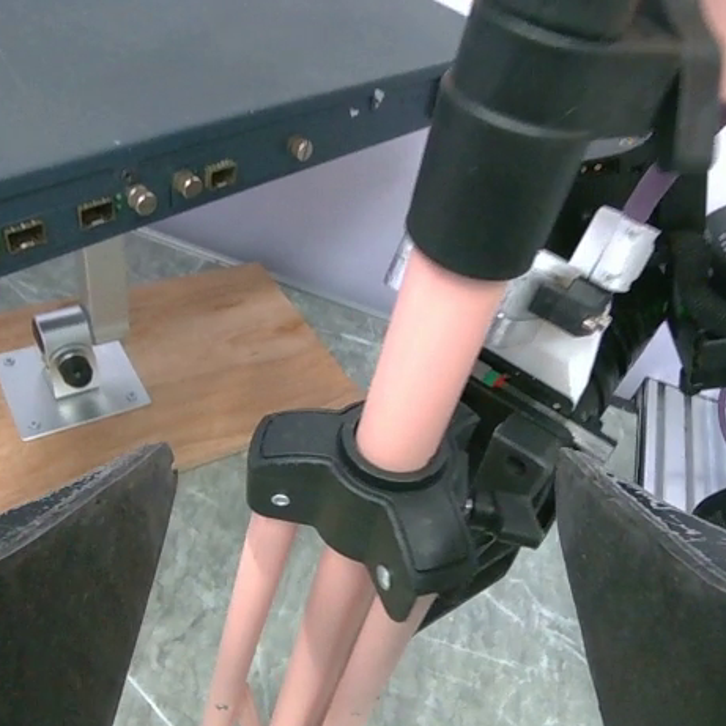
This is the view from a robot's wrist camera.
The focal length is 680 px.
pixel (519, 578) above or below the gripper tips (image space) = below
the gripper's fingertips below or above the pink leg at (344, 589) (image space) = above
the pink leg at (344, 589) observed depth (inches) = 7.3
